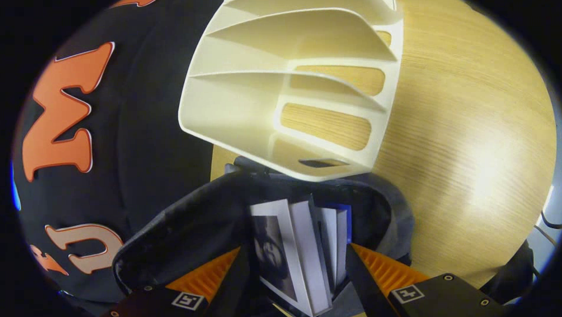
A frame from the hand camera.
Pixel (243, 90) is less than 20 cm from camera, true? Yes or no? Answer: No.
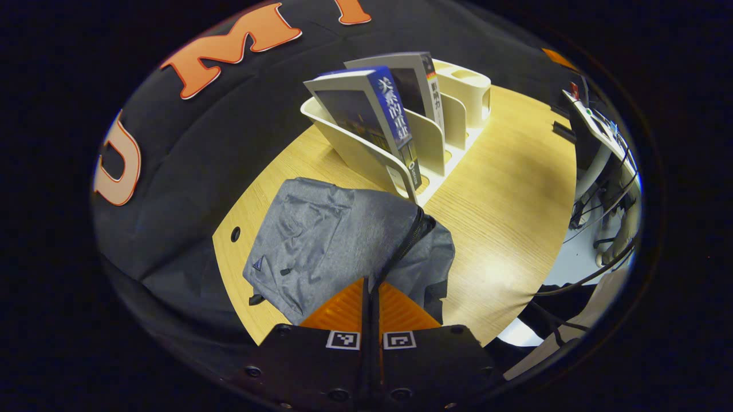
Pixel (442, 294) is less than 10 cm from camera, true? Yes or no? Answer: No.
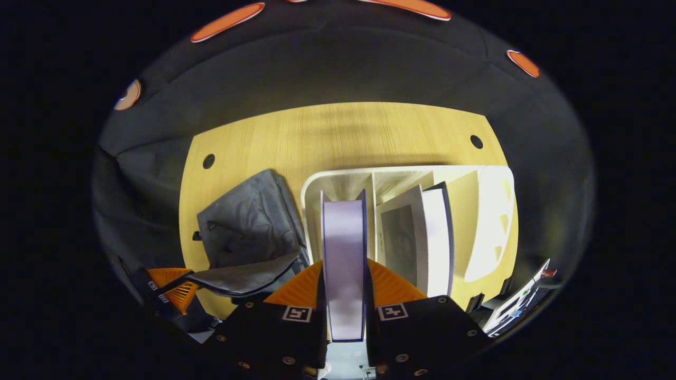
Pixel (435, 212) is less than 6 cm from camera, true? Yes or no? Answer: No.
